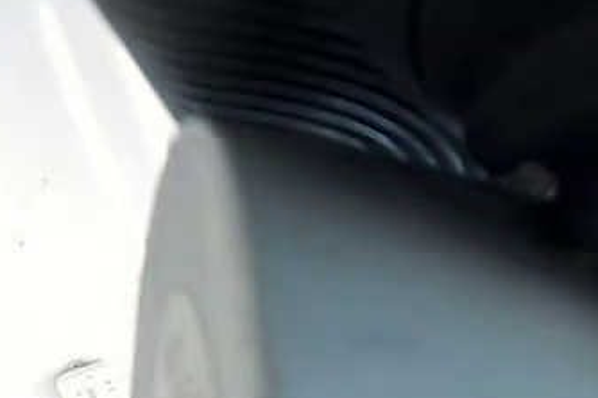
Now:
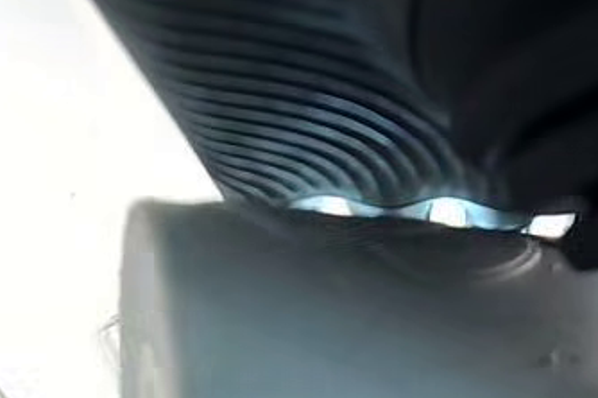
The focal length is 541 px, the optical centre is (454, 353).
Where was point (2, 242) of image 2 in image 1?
out of view
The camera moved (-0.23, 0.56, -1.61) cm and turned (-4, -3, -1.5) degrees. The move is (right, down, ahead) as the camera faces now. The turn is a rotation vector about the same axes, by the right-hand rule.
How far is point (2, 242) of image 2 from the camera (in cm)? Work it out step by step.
Match in image 1: out of view, so can't triangulate
Depth ≈ 62.8 cm
